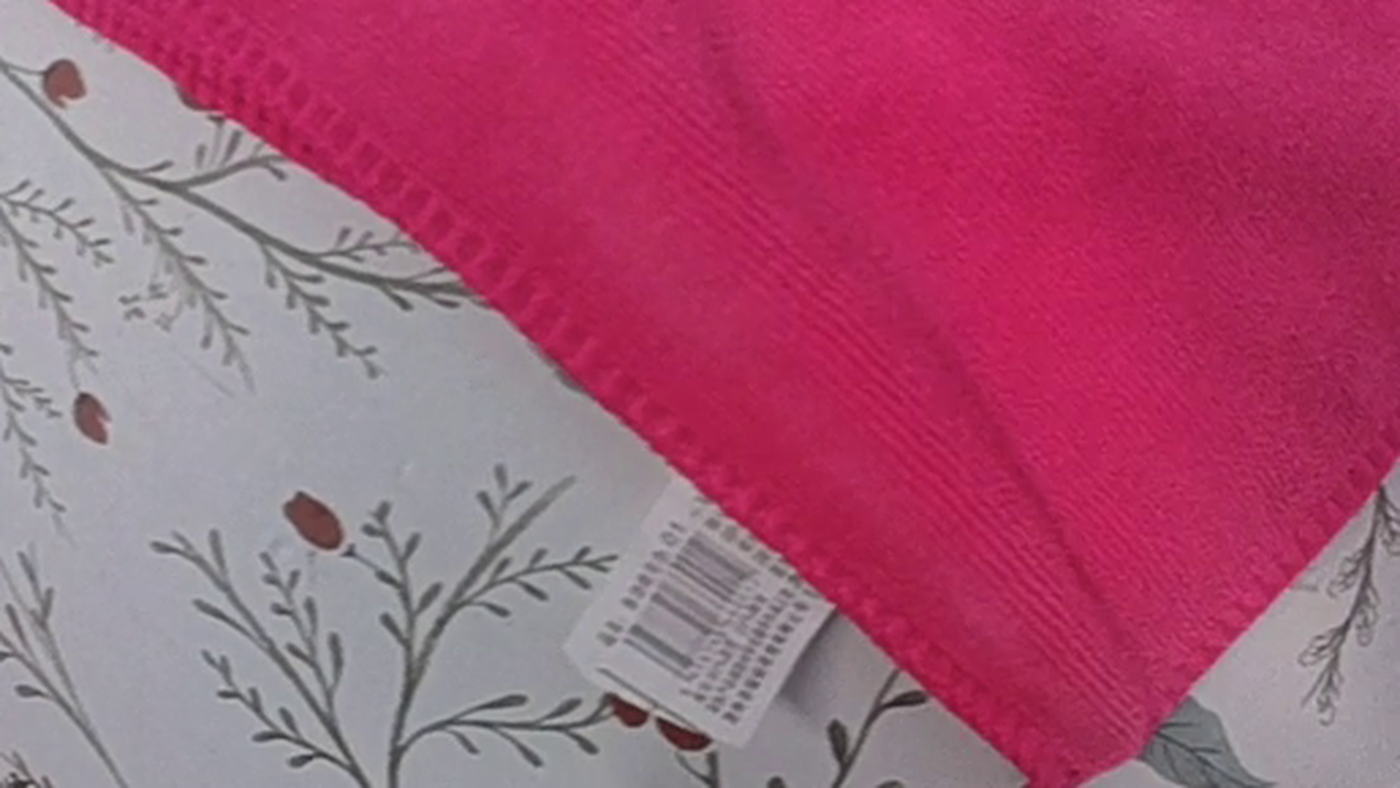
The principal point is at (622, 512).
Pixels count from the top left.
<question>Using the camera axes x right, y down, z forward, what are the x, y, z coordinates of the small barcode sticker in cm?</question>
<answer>(0.9, 1.3, 10.5)</answer>
